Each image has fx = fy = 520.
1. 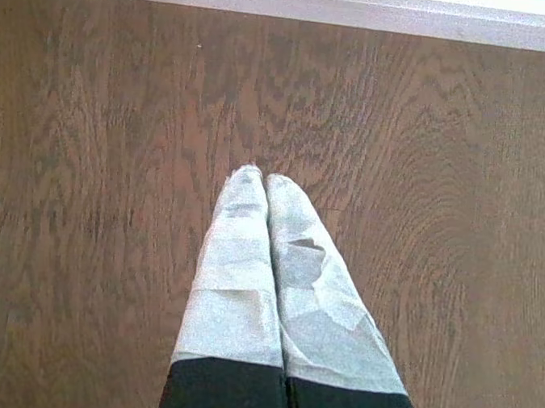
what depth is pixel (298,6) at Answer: 23.1 inches
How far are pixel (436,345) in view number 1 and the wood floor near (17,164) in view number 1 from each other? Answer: 20.4 inches
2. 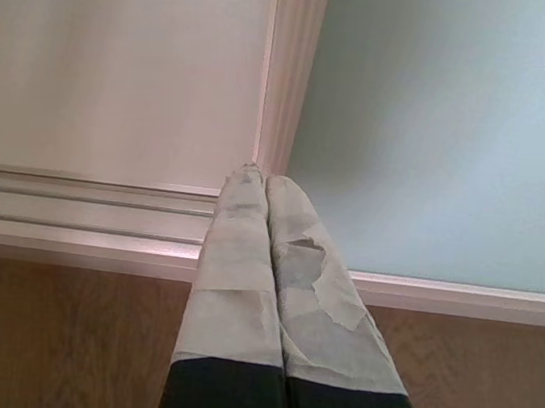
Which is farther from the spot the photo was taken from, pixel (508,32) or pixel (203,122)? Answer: Pixel (203,122)
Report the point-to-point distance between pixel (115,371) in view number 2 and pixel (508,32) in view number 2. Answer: 21.8 inches
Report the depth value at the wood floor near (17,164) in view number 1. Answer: 22.2 inches
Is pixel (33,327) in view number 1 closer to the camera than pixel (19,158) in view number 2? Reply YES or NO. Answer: YES
